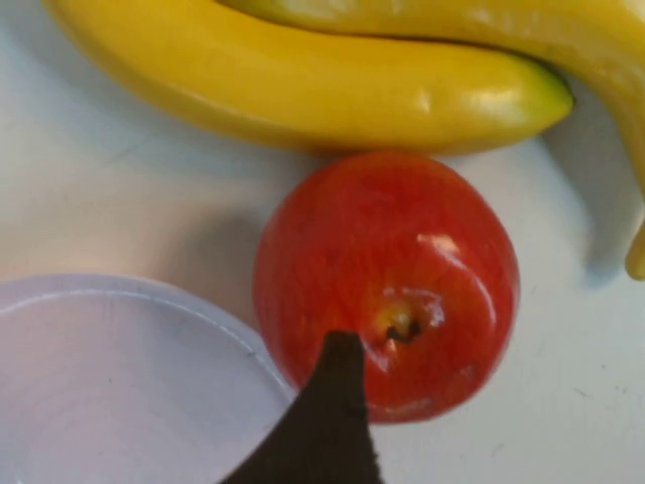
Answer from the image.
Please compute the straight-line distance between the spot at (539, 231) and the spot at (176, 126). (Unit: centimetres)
14.8 centimetres
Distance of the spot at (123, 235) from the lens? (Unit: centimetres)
23.6 centimetres
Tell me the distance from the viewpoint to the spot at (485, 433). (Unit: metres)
0.269 metres
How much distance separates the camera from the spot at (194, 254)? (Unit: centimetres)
23.9 centimetres
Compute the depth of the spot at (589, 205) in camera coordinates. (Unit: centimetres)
24.3 centimetres
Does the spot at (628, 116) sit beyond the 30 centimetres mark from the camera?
no
